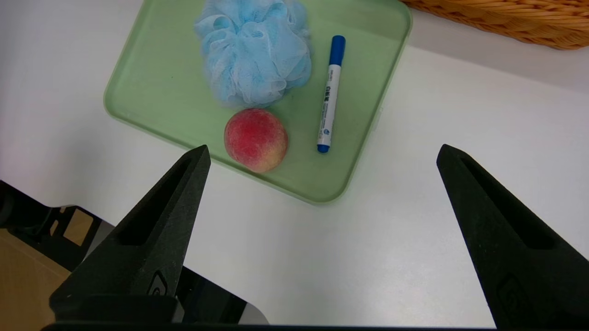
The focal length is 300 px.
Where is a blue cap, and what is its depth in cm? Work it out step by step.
Pixel: (338, 40)
Opposite edges: (336, 64), (339, 35)
Size in the image = sqrt((339 - 336)^2 + (64 - 35)^2) = 29 px
Real size ≈ 3.6 cm
Depth = focal length * real size / size in the image = 300 * 3.6 / 29 = 37.2 cm
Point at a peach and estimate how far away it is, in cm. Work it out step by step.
Pixel: (256, 138)
Opposite edges: (228, 121), (284, 156)
Size in the image = sqrt((284 - 228)^2 + (156 - 121)^2) = 66 px
Real size ≈ 7.3 cm
Depth = focal length * real size / size in the image = 300 * 7.3 / 66 = 33.2 cm
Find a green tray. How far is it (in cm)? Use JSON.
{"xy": [158, 95], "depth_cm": 43.2}
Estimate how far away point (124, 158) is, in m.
0.43
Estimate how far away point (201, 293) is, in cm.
50.6
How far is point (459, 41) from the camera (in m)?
0.35
